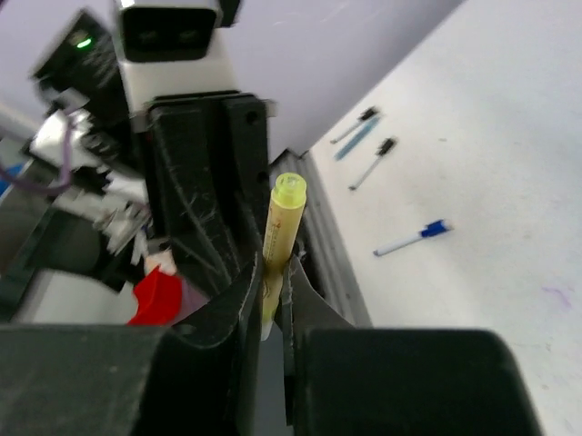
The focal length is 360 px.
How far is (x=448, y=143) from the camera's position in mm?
504

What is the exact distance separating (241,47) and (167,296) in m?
0.593

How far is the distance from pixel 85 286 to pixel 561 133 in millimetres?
2126

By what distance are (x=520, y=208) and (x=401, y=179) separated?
0.595 feet

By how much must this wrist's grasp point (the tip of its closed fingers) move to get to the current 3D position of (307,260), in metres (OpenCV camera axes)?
(0.034, 0.046, 0.459)

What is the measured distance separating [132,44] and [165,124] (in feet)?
0.134

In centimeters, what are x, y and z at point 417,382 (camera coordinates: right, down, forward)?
(1.1, 1.4, 3.1)

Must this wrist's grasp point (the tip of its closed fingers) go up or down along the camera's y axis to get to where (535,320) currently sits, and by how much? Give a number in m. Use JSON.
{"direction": "down", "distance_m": 0.074}

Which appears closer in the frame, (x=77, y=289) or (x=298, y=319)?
(x=298, y=319)

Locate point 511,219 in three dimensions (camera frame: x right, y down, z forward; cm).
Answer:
(24.2, -0.4, 38.8)

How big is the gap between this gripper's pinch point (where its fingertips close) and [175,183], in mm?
71

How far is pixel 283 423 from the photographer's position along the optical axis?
48.2 cm

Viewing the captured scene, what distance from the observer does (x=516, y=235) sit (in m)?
0.377

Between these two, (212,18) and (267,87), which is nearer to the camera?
(212,18)

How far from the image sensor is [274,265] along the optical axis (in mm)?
144

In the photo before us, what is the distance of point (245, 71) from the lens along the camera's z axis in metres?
0.714

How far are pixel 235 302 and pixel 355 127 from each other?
64.5 centimetres

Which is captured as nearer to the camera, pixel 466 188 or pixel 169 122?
pixel 169 122

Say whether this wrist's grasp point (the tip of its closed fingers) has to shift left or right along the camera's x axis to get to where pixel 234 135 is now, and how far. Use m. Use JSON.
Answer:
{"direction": "left", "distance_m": 0.024}

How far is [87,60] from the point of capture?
0.217 meters

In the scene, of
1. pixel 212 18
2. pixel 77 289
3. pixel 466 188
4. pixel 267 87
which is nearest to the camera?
pixel 212 18

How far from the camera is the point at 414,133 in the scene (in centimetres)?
56.6

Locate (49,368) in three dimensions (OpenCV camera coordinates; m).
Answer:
(-0.022, 0.013, 0.032)

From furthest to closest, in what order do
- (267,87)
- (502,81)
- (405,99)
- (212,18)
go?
(267,87), (405,99), (502,81), (212,18)

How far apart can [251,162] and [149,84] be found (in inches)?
2.62

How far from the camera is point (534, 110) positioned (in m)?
0.430

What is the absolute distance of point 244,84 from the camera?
73.1 centimetres
